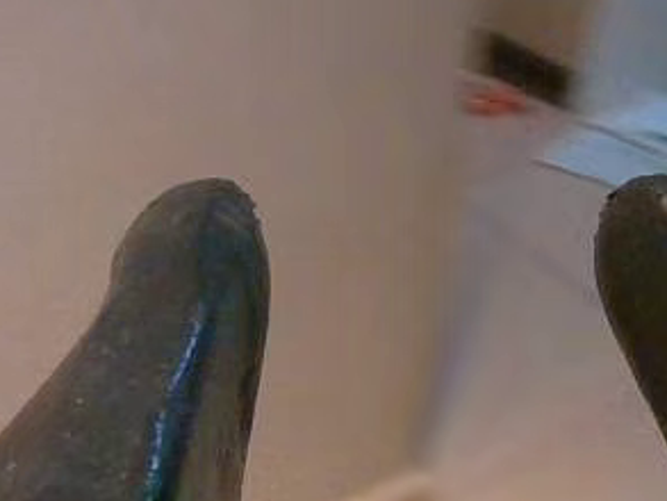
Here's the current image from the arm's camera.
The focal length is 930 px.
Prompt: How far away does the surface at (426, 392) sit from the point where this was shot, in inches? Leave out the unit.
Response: 33.6

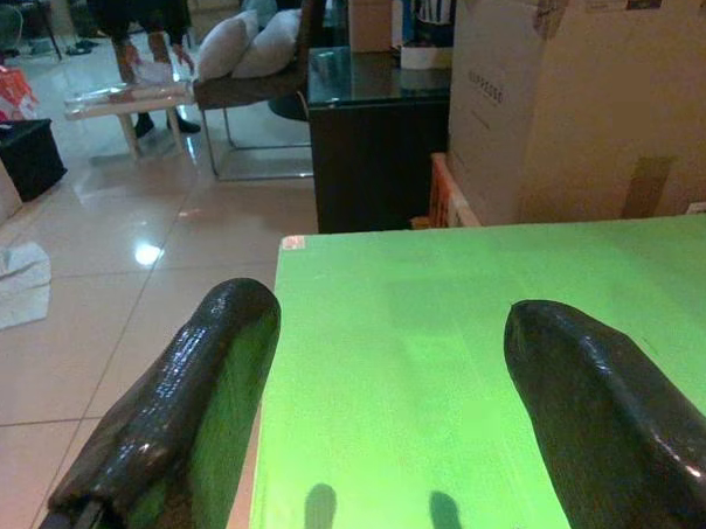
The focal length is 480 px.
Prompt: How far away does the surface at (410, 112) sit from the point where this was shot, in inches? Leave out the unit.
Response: 34.3

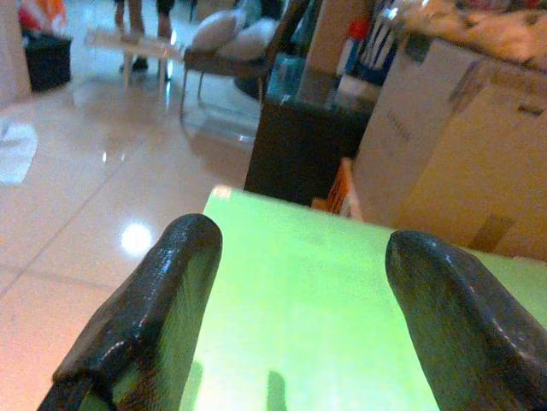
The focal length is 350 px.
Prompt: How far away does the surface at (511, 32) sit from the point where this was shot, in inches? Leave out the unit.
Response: 19.3

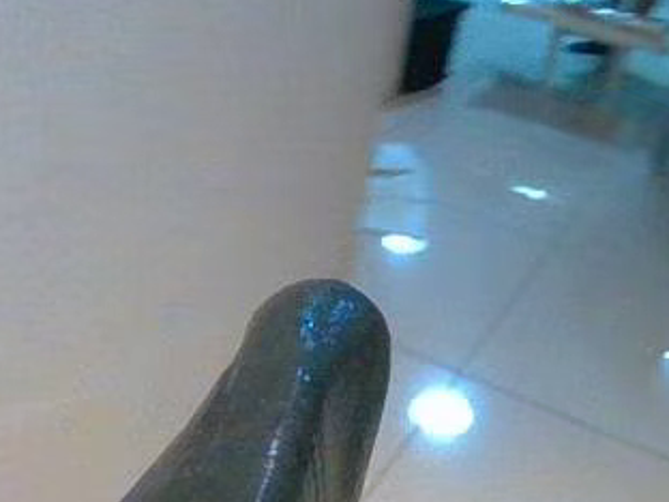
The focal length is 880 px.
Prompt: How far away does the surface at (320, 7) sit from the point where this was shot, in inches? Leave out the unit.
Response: 21.1

